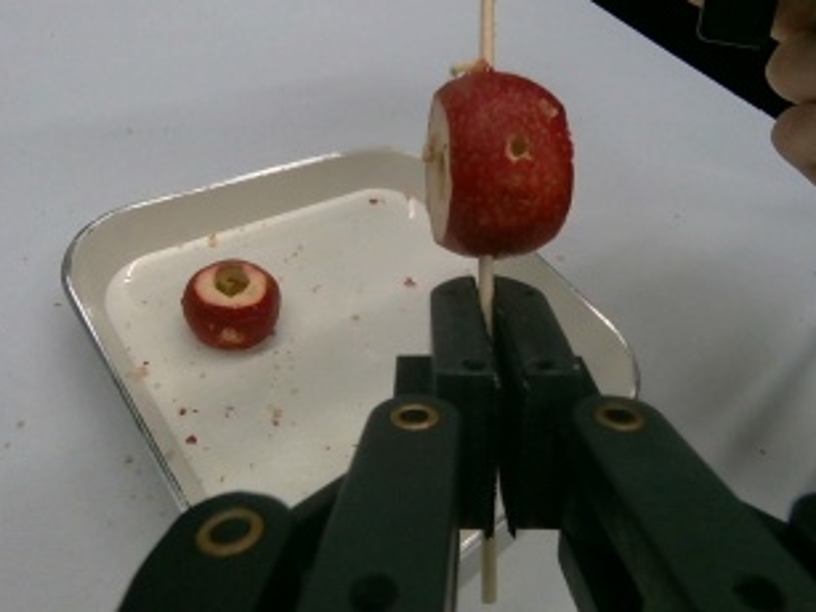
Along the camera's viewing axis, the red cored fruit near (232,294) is 18 cm out.
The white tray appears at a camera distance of 17 cm.
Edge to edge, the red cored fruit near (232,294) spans 3 cm.
